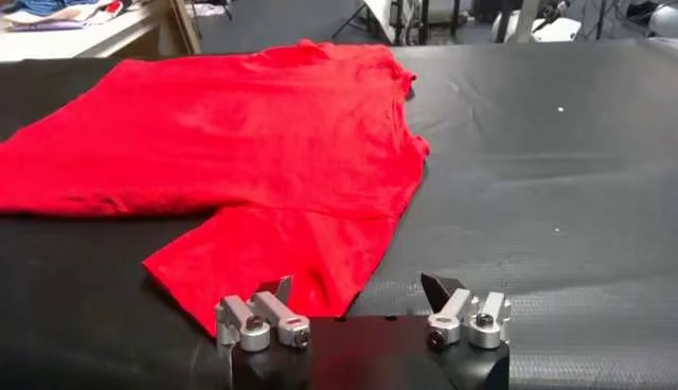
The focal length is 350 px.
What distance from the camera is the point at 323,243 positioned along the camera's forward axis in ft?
0.916

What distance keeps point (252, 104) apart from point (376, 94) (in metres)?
0.167

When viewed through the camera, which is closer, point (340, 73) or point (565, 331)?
point (565, 331)

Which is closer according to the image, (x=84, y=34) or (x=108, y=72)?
(x=108, y=72)

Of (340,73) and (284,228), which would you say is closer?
(284,228)

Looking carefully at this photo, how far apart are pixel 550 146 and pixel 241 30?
3.890 metres

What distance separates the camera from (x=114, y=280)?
27.2 centimetres

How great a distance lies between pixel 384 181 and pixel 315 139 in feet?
0.340

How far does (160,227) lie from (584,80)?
1.893 feet

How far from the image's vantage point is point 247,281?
26.4 centimetres

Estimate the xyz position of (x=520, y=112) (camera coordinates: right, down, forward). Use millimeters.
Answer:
(226, -110, 436)

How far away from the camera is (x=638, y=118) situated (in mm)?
413

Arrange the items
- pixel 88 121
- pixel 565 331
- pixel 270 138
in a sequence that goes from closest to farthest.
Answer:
pixel 565 331 < pixel 270 138 < pixel 88 121

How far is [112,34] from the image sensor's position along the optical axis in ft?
2.922

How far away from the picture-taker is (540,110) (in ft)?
1.436

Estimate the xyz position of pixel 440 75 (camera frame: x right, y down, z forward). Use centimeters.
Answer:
(15.1, -18.9, 52.8)

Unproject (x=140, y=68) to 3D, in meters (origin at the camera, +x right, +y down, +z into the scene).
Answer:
(-0.331, -0.217, 0.568)

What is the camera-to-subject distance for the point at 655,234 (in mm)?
279

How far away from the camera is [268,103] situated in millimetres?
464

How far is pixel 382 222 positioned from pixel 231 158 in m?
0.184

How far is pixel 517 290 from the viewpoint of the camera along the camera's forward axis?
24.8 centimetres

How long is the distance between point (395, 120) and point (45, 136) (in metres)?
0.435

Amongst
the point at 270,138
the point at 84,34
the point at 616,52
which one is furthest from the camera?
the point at 84,34
